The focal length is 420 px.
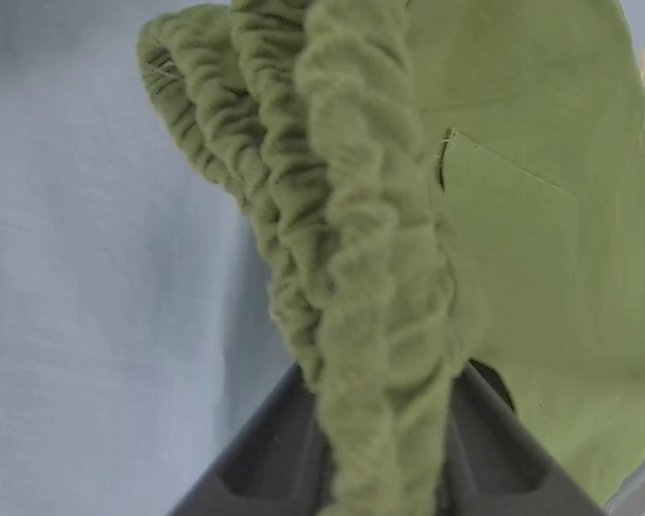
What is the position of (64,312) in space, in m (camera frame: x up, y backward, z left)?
(-0.020, -0.120, 0.076)

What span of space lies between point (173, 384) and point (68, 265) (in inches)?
1.96

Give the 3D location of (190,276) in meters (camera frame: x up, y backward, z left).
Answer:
(-0.007, -0.135, 0.042)

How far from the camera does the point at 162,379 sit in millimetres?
138

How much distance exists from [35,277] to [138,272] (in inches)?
1.21

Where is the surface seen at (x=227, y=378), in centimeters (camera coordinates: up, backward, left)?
(-4.2, -14.8, 3.2)

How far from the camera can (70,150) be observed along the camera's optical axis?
111mm

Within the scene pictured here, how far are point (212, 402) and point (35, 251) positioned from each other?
0.074 metres

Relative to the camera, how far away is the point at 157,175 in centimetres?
12.4

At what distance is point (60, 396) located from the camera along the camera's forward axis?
12.4cm

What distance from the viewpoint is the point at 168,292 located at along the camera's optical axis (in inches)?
5.25

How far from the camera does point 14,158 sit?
0.104 metres

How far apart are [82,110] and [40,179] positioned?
0.023m

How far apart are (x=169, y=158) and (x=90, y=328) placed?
0.188ft

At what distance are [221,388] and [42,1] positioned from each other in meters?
0.133

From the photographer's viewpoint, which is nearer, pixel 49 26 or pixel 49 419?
pixel 49 26

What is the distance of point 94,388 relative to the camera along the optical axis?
5.07 inches

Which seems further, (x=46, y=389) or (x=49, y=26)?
(x=46, y=389)

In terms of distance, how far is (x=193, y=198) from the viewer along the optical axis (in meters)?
0.130

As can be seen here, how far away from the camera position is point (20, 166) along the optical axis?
0.105 metres
